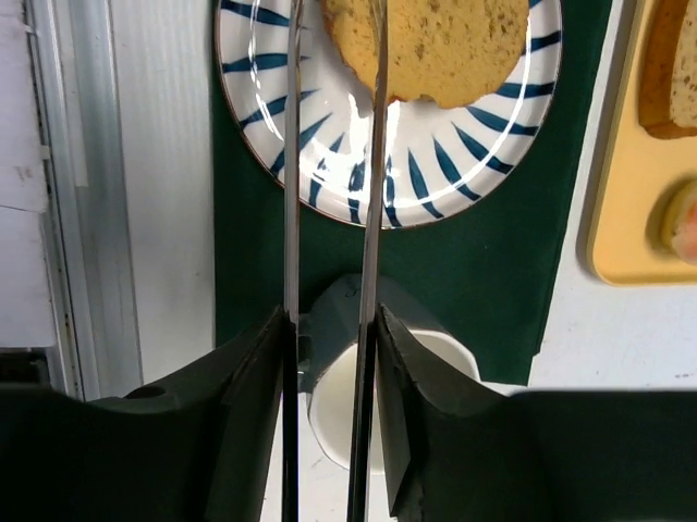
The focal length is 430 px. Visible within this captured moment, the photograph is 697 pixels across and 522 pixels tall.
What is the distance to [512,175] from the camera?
0.281 metres

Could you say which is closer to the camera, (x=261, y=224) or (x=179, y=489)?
(x=179, y=489)

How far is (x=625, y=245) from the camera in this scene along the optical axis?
33.5 centimetres

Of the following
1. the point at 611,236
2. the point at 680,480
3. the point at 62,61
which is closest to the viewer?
the point at 680,480

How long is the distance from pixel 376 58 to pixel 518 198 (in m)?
0.133

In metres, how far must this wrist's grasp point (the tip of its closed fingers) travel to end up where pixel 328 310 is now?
0.087

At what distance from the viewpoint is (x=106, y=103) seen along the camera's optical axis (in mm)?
245

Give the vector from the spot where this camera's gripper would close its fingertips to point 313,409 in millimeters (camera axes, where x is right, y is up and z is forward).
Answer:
(-10, -47, 42)

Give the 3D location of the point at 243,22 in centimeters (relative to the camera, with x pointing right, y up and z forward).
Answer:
(-5.7, 13.2, 22.7)

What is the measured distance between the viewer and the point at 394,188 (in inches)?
10.73

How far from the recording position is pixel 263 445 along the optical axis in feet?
0.354

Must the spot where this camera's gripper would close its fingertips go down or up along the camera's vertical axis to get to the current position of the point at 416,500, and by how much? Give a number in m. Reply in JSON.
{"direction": "down", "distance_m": 0.023}

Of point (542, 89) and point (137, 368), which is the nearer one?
point (542, 89)

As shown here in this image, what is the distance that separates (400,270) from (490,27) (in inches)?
6.01

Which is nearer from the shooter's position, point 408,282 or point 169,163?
point 169,163

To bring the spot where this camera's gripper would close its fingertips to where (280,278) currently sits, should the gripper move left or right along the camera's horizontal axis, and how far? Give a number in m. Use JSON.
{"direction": "left", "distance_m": 0.039}

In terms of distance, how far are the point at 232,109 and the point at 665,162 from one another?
0.315 m

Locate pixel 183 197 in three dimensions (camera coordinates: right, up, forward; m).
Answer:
(-0.104, 0.044, 0.268)

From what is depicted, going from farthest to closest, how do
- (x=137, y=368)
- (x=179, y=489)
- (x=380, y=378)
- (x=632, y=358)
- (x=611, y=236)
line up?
(x=632, y=358)
(x=611, y=236)
(x=137, y=368)
(x=380, y=378)
(x=179, y=489)

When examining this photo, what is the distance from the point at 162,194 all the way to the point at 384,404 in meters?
0.215

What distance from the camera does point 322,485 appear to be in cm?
35.6

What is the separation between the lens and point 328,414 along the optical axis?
19.4 cm

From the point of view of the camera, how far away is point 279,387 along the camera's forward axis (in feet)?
0.427

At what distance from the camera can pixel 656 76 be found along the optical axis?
285mm

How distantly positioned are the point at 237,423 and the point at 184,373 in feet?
0.052

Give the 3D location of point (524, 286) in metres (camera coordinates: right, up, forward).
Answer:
(0.125, -0.014, 0.302)

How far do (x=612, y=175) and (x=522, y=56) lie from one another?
0.120m
